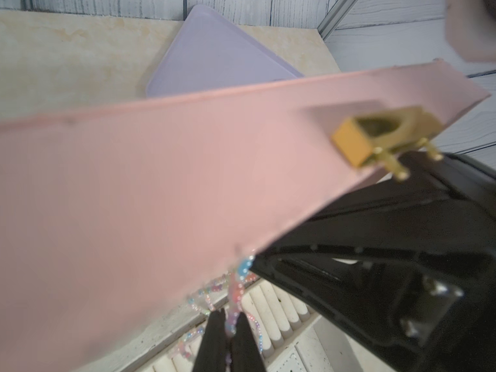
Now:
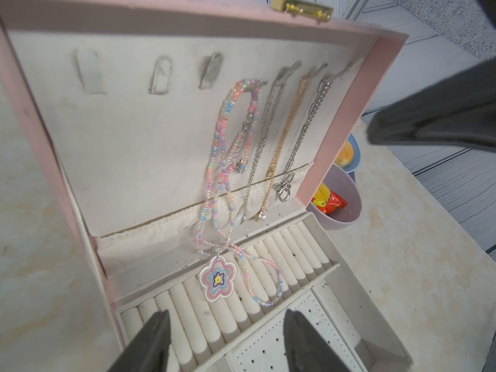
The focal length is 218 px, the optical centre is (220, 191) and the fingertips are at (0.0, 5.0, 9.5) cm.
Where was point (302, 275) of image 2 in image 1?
[287, 325]
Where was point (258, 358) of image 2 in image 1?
out of view
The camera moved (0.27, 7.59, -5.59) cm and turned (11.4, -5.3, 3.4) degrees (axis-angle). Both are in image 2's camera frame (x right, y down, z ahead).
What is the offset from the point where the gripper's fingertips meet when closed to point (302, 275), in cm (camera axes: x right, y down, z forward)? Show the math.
Same point in image 1: (287, 325)
Lens distortion: small
Corrected for the turn = (287, 325) rotated by (-11.4, 5.3, -3.4) degrees = (334, 395)
Shift in y = 395 - 275 = 120 px
Pixels from centre = 395 - 191 = 204 px
Depth = (focal length · move down - pixels from centre · move ahead) / shift = (218 · 7.59 - 204 · (-5.59)) / 120 = (1654.62 - (-1140.36)) / 120 = 2794.98 / 120 = 23.3 cm
Right of the camera ≈ 8.8 cm
Down from the camera ≈ 8.3 cm
From the fingertips = (right, down, depth) - fingertips = (8.8, 8.3, 23.3) - (0.0, 5.0, 9.5) = (8.8, 3.3, 13.8) cm
Between the fingers? no
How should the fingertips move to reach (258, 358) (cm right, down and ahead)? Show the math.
Same point in image 1: out of view, so can't triangulate
Depth by eye ≈ 18.7 cm
Right of the camera ≈ 3.2 cm
Down from the camera ≈ 13.4 cm
From the fingertips = (right, down, depth) - fingertips = (3.2, 13.4, 18.7) - (0.0, 5.0, 9.5) = (3.2, 8.4, 9.2) cm
Between the fingers? no
